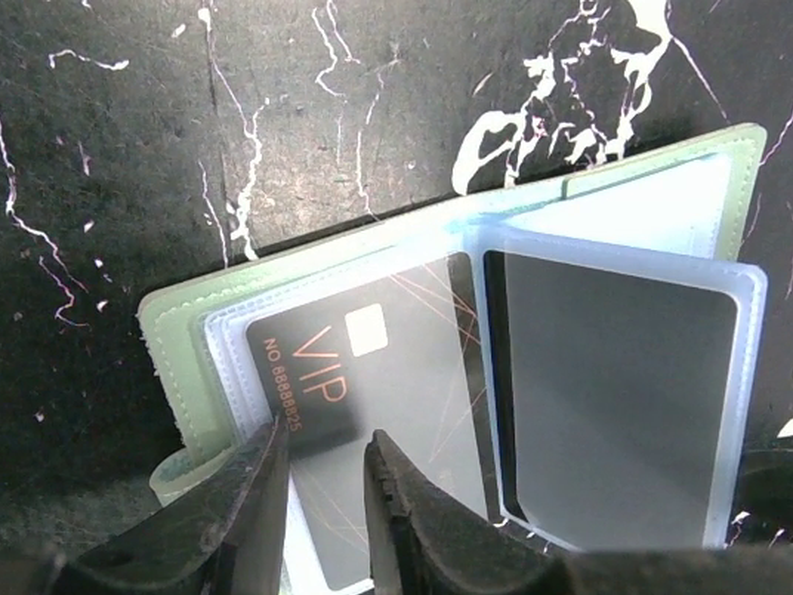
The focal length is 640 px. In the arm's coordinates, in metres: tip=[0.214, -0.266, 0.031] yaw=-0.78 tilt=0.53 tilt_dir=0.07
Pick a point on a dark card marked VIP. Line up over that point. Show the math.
Dark card marked VIP: pixel (338, 370)
Spot straight below the gripper: (311, 421)
Gap right in the image ≈ 0.007 m
Gap up in the image ≈ 0.011 m
Image right, in the arm's axes = (cos(yaw), sin(yaw)) = (cos(-0.78), sin(-0.78)) = (0.711, -0.703)
Image up, in the arm's axes = (-sin(yaw), cos(yaw)) = (0.703, 0.711)
Move = gap right · image right + gap up · image up = 0.007 · (0.711, -0.703) + 0.011 · (0.703, 0.711) = (0.013, 0.003) m
New position = tip + move = (0.214, -0.266) + (0.013, 0.003) = (0.227, -0.263) m
Distance to move = √(0.013² + 0.003²) = 0.013 m
Lined up before the move (within 0.02 m)? 0.013 < 0.02, so yes
